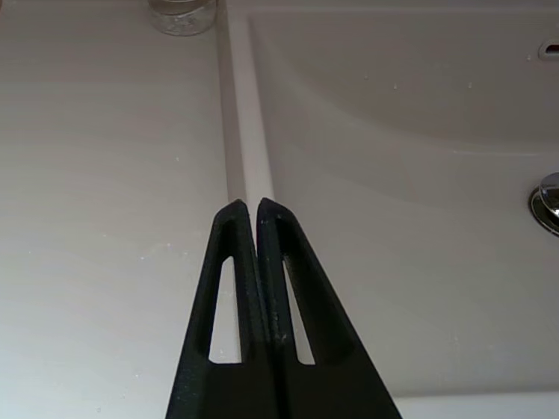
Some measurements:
How far back from the lens is the smooth off-white worktop at [51, 224], in m? No need to be exact. Use a full sentence.

The smooth off-white worktop at [51, 224] appears at a camera distance of 0.30 meters.

How far is the smooth off-white worktop at [51, 224] located from the point at [122, 302], in m? No need to be exact. Use a full sentence.

Measured in 3D, the distance from the smooth off-white worktop at [51, 224] to the point at [122, 302] is 0.08 meters.

Give me the depth of the point at [8, 296]. (Unit: m) No need to be exact. Use a full sentence.

Relative to the camera, the point at [8, 296] sits at a depth of 0.26 meters.

What's the depth to the point at [88, 214], in m? No need to be exact. Use a full sentence.

Measured from the camera, the point at [88, 214] is 0.31 meters away.

